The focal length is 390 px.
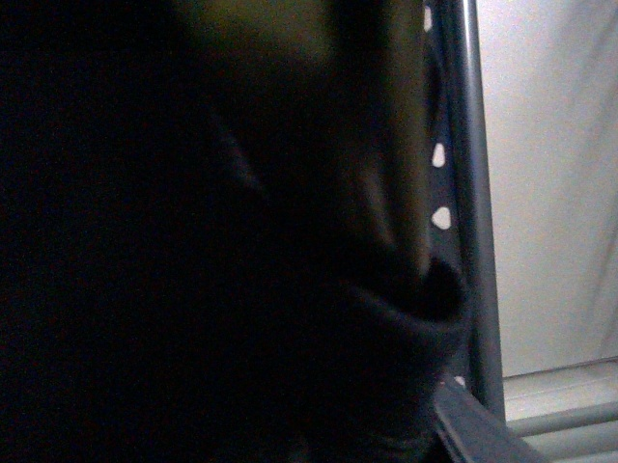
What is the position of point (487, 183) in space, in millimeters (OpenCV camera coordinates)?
(141, -42, 303)

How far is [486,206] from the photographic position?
0.303 m

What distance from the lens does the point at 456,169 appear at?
308mm

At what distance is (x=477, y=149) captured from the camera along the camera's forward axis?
29.9 centimetres

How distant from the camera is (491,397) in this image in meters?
0.326

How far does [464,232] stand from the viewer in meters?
0.311

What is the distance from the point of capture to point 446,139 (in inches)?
12.10

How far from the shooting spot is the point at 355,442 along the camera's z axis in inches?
2.60

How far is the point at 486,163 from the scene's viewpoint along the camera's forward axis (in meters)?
0.303

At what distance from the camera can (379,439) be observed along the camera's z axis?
6.6 centimetres
